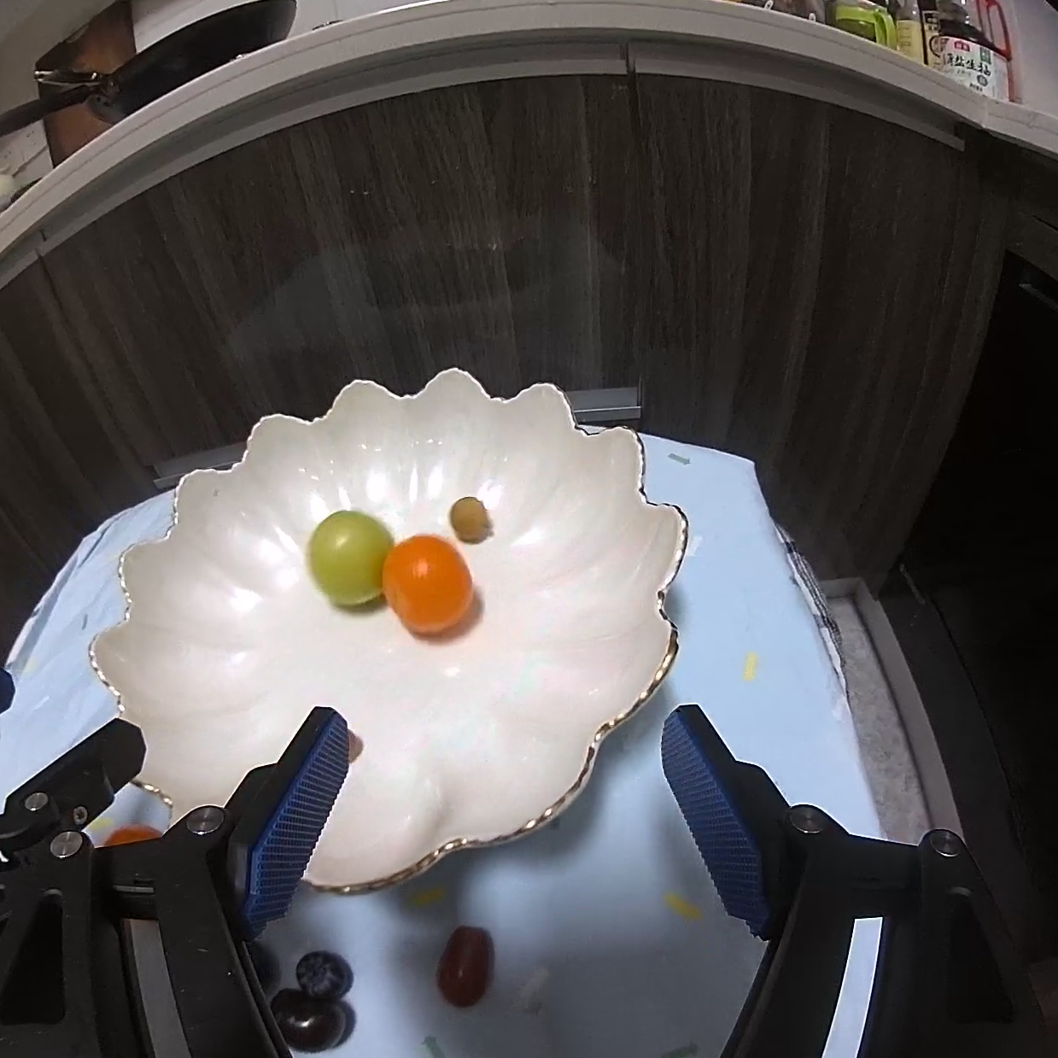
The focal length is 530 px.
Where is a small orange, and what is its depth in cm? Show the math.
Pixel: (428, 583)
Opposite edges: (407, 539), (446, 629)
Size in the image = √((446 - 407)² + (629 - 539)²) = 98 px
Actual size ≈ 4.5 cm
Depth = focal length · actual size / size in the image = 530 · 4.5 / 98 = 24.3 cm
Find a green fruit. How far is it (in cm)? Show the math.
Pixel: (347, 549)
Opposite edges: (336, 603), (358, 511)
Size in the image = √((358 - 336)² + (603 - 511)²) = 95 px
Actual size ≈ 4.9 cm
Depth = focal length · actual size / size in the image = 530 · 4.9 / 95 = 27.3 cm
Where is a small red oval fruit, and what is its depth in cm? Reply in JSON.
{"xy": [465, 961], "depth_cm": 15.1}
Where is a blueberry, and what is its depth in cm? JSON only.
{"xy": [324, 977], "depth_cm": 14.9}
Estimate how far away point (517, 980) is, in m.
0.153
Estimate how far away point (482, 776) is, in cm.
20.1
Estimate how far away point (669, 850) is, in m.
0.179
